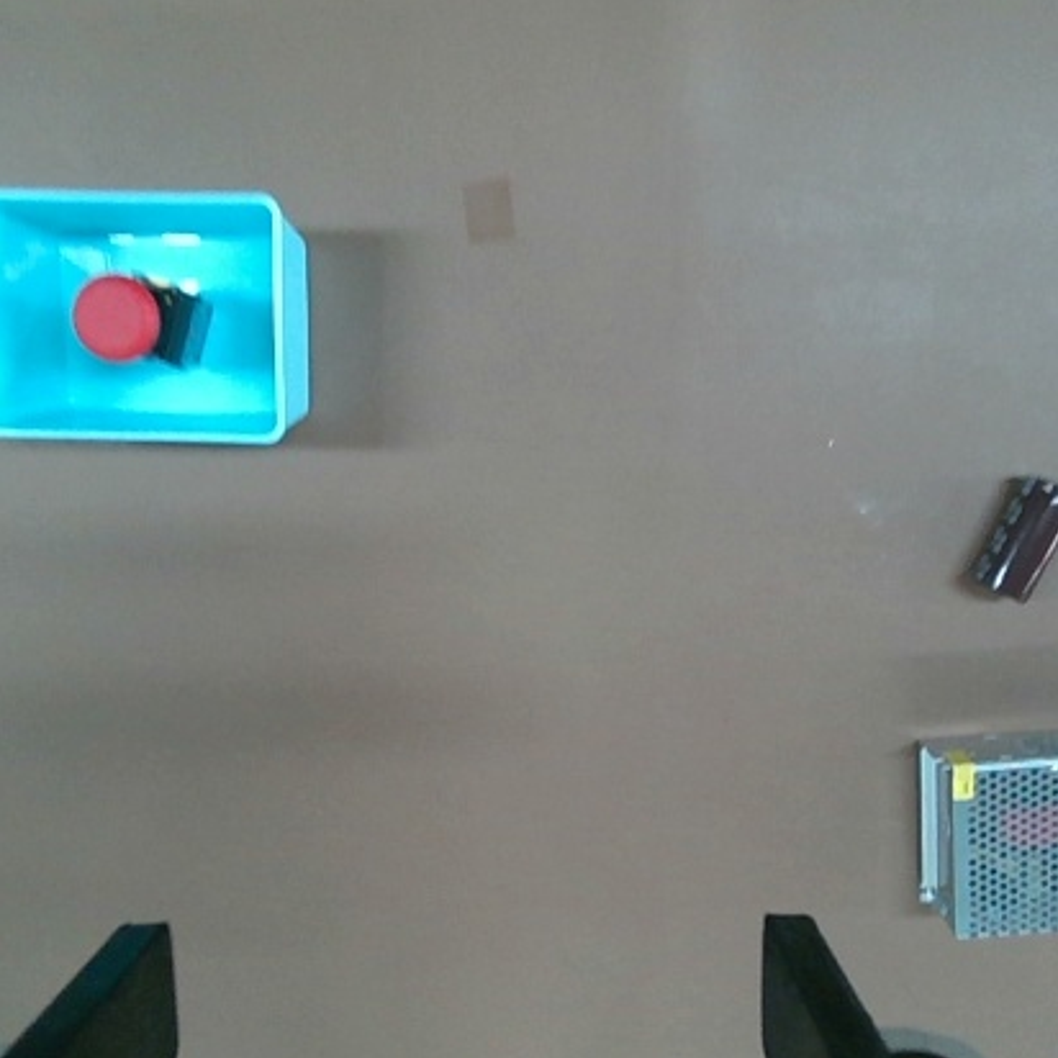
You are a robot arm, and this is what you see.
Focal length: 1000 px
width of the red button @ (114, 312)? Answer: ~1.5 in
